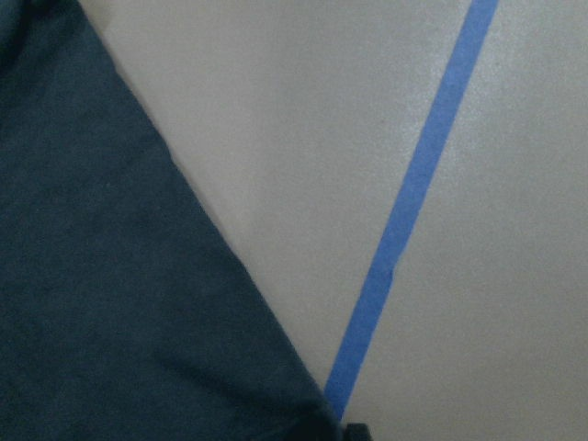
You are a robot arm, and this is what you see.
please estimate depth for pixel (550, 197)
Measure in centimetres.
It's 16.2 centimetres away.

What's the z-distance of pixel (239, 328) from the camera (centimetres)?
15.9 centimetres from the camera.

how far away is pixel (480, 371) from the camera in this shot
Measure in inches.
6.2 inches, roughly.

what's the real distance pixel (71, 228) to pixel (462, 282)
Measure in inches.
It's about 6.0 inches.

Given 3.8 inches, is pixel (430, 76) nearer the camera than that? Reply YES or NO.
NO.

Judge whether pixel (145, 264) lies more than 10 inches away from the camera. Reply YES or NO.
NO.

